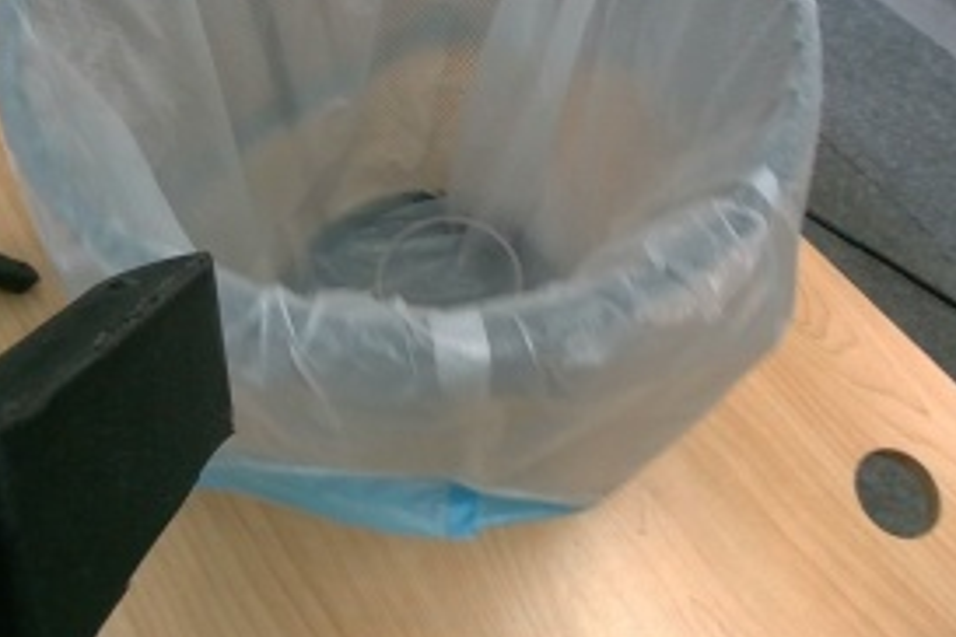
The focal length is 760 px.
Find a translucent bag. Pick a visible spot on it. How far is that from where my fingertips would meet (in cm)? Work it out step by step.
Where the fingertips would meet: at (587, 278), depth ≈ 11.2 cm
Translucent bag: at (400, 50), depth ≈ 37.4 cm
Ahead = object depth − fingertip depth = 37.4 − 11.2 = 26.2 cm
Right of the fingertips ≈ -7.1 cm
Down from the fingertips ≈ -9.6 cm
Distance = √(ahead² + right² + down²) = √(26.2² + (-7.1)² + (-9.6)²) = 28.8 cm
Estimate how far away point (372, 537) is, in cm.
39.0
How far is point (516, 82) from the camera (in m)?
0.369
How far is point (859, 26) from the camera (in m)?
1.516
